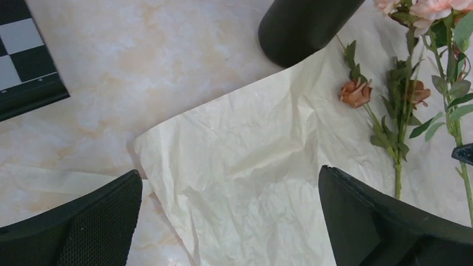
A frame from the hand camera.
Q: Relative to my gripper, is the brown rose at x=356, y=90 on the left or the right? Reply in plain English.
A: The answer is right.
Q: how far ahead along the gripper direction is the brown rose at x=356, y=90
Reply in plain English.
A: Approximately 0.239 m.
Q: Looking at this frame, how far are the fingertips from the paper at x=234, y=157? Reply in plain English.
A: My estimate: 0.227 m.
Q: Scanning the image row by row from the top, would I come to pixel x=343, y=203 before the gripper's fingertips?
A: No.
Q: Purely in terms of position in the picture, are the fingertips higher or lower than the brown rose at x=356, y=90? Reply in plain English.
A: The fingertips are lower in the picture.
